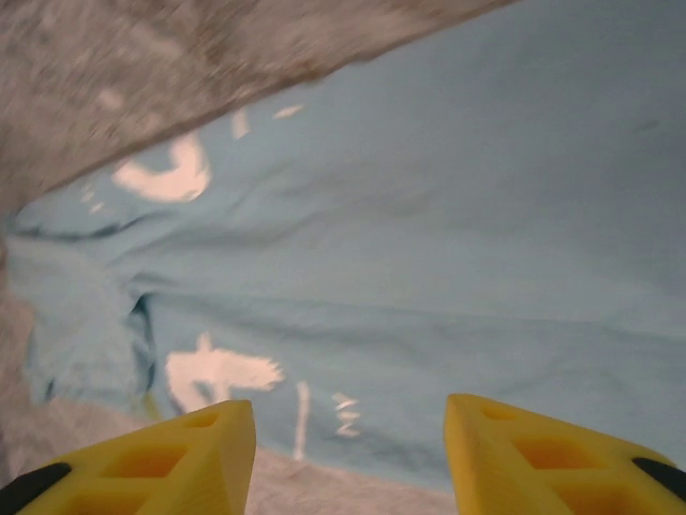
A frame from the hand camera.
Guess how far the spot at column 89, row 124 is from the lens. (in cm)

about 33.9 cm

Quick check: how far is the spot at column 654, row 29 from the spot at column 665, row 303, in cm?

about 9.3 cm

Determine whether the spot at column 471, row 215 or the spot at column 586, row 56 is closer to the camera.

the spot at column 586, row 56

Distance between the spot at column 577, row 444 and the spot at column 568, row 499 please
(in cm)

about 1.2 cm

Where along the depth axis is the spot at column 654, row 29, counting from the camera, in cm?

about 13.7 cm

